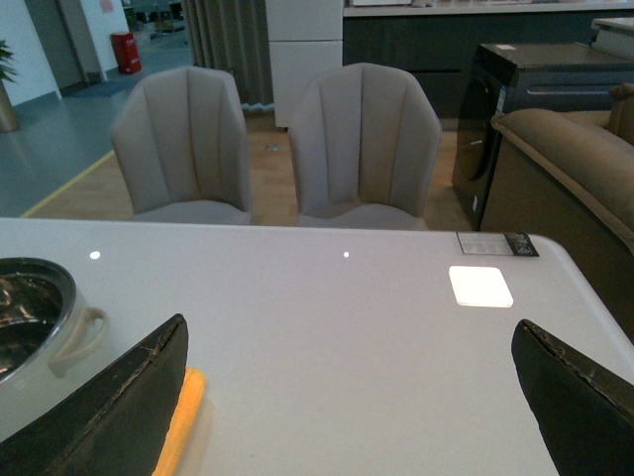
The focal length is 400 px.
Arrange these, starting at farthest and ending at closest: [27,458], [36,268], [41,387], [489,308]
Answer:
[489,308], [36,268], [41,387], [27,458]

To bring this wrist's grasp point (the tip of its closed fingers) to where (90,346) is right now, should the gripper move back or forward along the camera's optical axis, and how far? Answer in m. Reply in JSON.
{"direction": "forward", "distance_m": 0.286}

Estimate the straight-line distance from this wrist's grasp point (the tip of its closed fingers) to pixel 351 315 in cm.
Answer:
51.6

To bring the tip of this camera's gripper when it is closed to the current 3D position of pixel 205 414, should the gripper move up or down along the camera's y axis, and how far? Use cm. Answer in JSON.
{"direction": "down", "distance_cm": 17.8}

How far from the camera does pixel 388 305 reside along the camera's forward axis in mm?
623

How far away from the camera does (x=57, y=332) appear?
0.378 meters

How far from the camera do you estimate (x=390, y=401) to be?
477 mm

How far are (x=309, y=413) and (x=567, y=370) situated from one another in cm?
42.5

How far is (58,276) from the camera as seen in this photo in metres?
0.444

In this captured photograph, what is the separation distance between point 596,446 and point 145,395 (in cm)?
8.8

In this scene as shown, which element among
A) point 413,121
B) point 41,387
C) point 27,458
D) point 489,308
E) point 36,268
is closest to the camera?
point 27,458

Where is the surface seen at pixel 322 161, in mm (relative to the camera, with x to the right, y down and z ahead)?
(17, -258, 1250)

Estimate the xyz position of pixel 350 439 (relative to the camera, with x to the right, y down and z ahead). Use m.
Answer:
(0.037, 0.219, 0.437)

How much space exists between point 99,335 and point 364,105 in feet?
3.270

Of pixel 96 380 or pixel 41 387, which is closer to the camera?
pixel 96 380

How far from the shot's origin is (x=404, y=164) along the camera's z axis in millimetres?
1201

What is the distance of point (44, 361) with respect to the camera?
0.363 metres

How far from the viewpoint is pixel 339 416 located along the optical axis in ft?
1.511

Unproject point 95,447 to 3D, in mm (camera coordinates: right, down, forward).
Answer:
(-37, 34, 65)

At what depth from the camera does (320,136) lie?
1.211 m

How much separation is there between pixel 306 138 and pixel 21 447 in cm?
117.5

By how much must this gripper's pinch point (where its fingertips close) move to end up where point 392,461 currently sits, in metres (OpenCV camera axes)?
(0.073, 0.210, 0.316)

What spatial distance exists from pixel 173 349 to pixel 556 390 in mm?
85

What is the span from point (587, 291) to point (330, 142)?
81.0 cm

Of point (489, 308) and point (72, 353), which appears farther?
point (489, 308)

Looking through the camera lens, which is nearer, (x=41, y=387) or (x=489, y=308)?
(x=41, y=387)

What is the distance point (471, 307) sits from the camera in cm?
61.7
